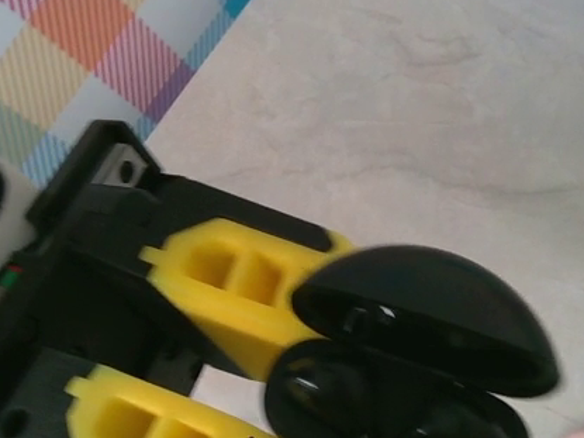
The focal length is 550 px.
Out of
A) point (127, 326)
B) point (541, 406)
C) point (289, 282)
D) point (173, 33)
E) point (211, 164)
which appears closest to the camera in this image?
point (289, 282)

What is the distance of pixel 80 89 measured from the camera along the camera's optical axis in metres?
0.670

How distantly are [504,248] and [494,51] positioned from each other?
0.181 meters

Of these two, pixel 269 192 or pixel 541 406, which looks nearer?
pixel 541 406

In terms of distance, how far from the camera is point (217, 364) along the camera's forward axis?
0.155 metres

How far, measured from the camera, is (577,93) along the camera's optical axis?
1.369 ft

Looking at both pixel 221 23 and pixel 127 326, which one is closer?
pixel 127 326

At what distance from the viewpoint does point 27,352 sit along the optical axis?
11.5cm

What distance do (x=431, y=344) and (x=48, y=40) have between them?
2.106 ft

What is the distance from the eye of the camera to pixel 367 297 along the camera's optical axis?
3.60 inches

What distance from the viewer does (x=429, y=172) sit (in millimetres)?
454

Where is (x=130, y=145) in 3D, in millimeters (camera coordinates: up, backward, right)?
(19, -149, -43)

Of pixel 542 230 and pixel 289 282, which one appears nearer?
pixel 289 282

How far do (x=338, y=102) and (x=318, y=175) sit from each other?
0.260 feet

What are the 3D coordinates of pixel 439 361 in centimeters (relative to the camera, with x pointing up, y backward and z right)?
(-2.6, -9.9, 2.7)

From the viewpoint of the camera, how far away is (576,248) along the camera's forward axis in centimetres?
36.8

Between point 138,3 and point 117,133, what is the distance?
59.1 centimetres

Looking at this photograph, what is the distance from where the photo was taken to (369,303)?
9.3 cm

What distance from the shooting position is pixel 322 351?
0.102 meters

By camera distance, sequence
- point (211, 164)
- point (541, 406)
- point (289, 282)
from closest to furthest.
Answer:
1. point (289, 282)
2. point (541, 406)
3. point (211, 164)

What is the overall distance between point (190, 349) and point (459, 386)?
0.082 meters

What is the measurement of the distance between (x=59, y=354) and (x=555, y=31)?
46.4cm

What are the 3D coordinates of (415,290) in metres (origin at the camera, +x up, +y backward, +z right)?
(-0.012, -0.090, 0.020)
